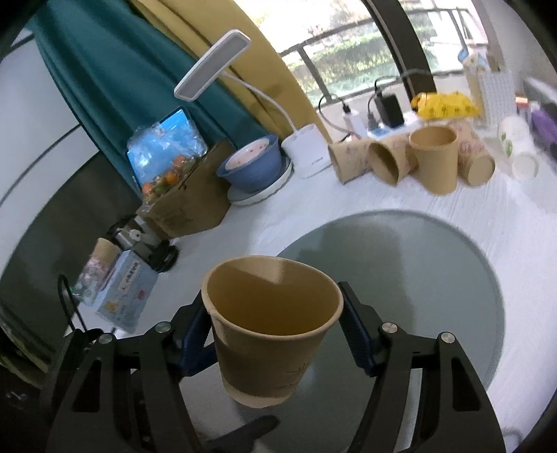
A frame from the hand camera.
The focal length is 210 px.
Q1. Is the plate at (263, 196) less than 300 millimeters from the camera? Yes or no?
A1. No

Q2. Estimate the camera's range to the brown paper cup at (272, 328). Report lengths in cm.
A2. Around 13.6 centimeters

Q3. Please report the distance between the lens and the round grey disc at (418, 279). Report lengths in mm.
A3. Around 181 millimeters

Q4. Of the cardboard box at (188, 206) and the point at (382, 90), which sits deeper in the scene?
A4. The cardboard box at (188, 206)

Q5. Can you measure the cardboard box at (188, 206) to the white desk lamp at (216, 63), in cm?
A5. Around 31.0 centimeters

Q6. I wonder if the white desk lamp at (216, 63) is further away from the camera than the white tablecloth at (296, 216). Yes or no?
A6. No

